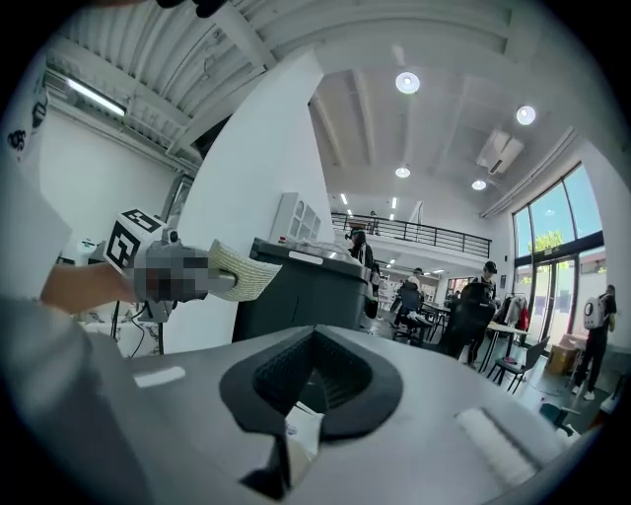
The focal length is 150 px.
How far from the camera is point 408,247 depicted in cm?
504.5

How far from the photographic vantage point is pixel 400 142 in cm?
403.6

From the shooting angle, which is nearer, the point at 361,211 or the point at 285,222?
the point at 285,222

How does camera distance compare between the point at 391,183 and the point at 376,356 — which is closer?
the point at 376,356

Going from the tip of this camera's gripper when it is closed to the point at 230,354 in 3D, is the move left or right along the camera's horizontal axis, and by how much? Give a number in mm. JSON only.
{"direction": "left", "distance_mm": 37}

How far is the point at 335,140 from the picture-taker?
4905 millimetres

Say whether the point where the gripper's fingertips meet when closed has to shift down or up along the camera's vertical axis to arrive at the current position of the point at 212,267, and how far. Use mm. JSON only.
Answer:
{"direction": "up", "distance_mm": 34}

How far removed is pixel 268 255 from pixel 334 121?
5.89 metres

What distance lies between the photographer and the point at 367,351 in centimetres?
6.8

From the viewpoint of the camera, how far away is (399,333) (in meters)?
2.47

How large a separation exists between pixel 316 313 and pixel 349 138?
627.1cm

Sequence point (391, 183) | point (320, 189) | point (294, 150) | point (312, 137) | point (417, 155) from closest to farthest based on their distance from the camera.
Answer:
point (294, 150) → point (312, 137) → point (320, 189) → point (417, 155) → point (391, 183)

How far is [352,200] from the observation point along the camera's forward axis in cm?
627.6

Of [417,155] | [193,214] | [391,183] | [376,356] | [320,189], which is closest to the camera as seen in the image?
[376,356]

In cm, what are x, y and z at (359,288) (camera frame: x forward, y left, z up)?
(57.0, -17.2, -13.8)

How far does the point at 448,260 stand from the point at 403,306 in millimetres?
3920

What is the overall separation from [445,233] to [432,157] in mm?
2847

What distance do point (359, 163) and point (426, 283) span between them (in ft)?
19.67

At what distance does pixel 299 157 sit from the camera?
2060 mm

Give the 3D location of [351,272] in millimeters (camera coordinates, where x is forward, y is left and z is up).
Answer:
(496, -121, -64)

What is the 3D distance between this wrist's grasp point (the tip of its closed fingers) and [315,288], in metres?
0.45

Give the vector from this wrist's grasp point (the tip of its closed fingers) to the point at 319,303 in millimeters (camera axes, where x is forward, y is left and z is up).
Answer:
(438, -22, -133)

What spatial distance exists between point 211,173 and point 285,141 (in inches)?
67.57

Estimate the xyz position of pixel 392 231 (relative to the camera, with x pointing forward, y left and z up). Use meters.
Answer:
(5.488, -3.053, 0.902)

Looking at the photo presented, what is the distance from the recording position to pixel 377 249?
563.4cm

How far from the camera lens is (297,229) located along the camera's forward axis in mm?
2102

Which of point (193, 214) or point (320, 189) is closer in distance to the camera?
point (193, 214)
